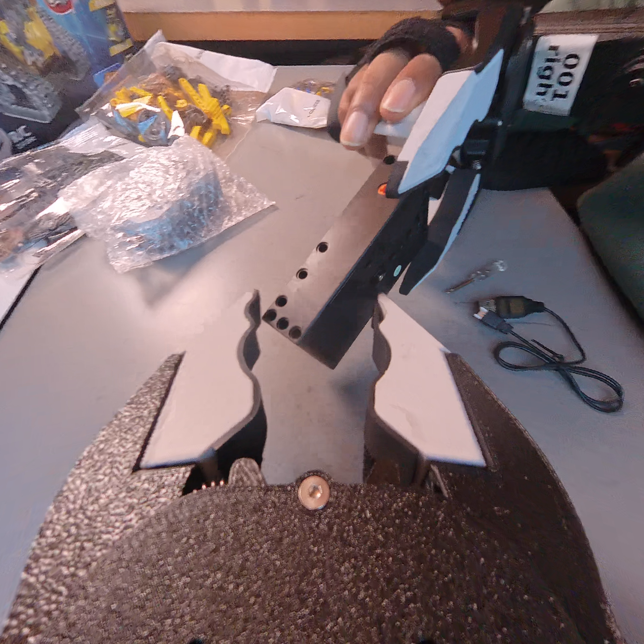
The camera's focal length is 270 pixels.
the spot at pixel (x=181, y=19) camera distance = 419 millimetres.
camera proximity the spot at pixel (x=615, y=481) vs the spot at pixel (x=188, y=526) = The spot at pixel (x=188, y=526).
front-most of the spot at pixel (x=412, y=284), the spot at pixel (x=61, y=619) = The spot at pixel (x=61, y=619).
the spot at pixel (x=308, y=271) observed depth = 124 millimetres.
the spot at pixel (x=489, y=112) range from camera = 164 millimetres.
